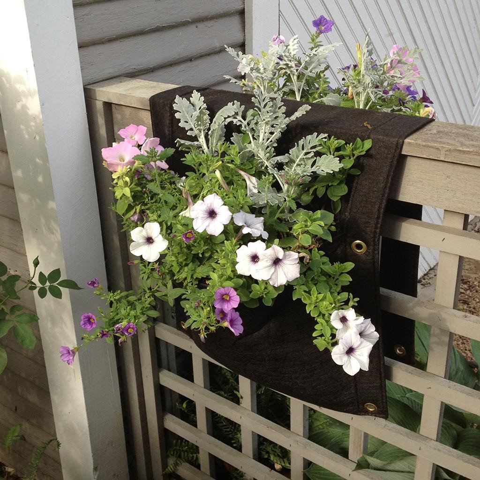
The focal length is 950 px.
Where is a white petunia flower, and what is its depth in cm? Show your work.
Pixel: (352, 353)
Edge pixels: (351, 330), (353, 375)
Size in pixels = √((353 - 351)² + (375 - 330)²) = 45 px
True size ≈ 6.5 cm
Depth = focal length × true size / size in pixels = 950 × 6.5 / 45 = 137.2 cm
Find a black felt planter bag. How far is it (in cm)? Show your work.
Pixel: (356, 221)
Edge pixels: (313, 105), (333, 408)
Size in pixels = √((333 - 313)² + (408 - 105)²) = 304 px
True size ≈ 49.6 cm
Depth = focal length × true size / size in pixels = 950 × 49.6 / 304 = 155.0 cm
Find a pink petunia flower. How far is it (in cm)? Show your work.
Pixel: (119, 156)
Edge pixels: (104, 160), (138, 150)
Size in pixels = √((138 - 104)² + (160 - 150)²) = 35 px
True size ≈ 5.7 cm
Depth = focal length × true size / size in pixels = 950 × 5.7 / 35 = 154.7 cm
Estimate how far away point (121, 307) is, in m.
1.666
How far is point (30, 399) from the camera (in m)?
2.157
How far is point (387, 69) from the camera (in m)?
1.577
